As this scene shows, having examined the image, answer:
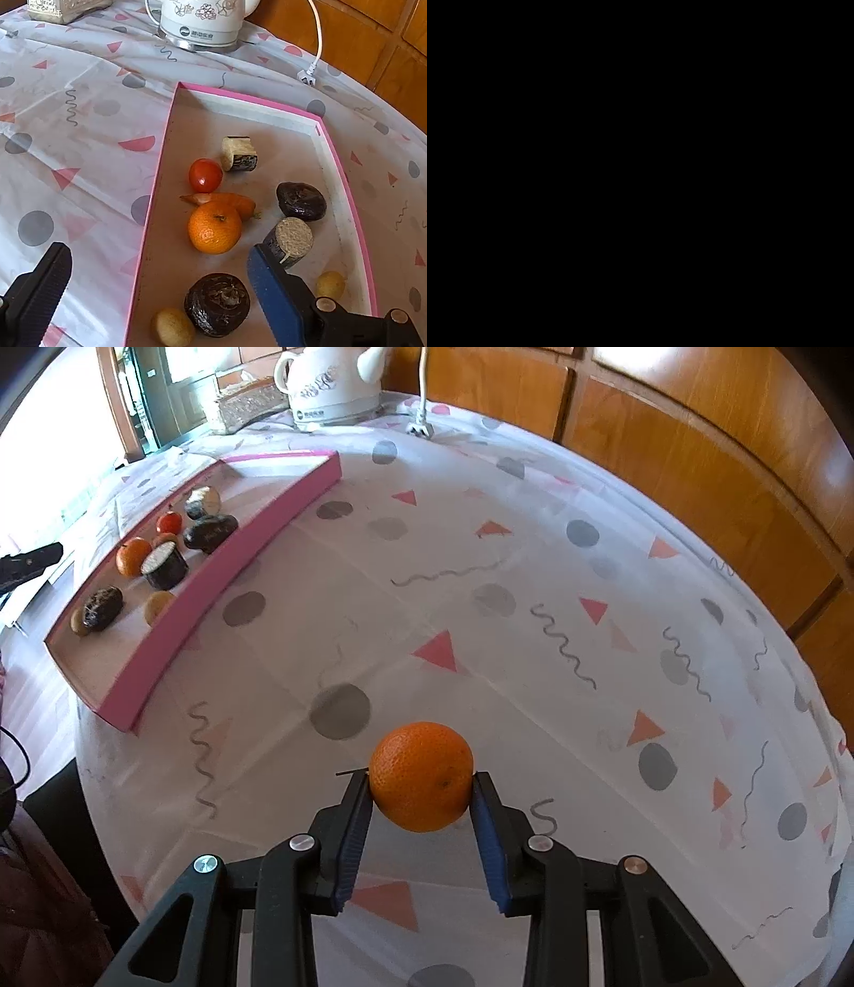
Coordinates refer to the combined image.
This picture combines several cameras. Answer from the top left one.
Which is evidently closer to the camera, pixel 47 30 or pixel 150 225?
pixel 150 225

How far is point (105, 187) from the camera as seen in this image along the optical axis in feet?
0.74

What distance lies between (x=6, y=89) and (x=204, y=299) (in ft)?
1.12

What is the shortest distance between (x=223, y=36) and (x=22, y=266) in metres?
0.45

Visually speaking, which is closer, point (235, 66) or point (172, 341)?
point (172, 341)

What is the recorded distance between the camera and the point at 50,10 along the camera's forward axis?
414 millimetres

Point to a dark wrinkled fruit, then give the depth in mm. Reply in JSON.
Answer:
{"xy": [218, 304], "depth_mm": 164}

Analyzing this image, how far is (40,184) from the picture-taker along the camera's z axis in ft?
0.69

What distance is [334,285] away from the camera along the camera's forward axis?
0.20 meters

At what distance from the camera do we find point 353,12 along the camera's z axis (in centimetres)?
43.6

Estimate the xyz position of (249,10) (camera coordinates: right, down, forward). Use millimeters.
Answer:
(77, -287, 438)

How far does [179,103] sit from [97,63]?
141mm

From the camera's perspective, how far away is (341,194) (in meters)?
0.27

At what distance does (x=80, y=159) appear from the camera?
0.787ft

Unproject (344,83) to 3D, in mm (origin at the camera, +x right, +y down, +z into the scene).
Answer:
(272, -174, 502)

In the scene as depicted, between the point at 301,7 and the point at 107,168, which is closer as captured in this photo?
the point at 107,168

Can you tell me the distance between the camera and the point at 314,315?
0.07m

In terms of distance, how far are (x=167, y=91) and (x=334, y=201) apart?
23.9cm
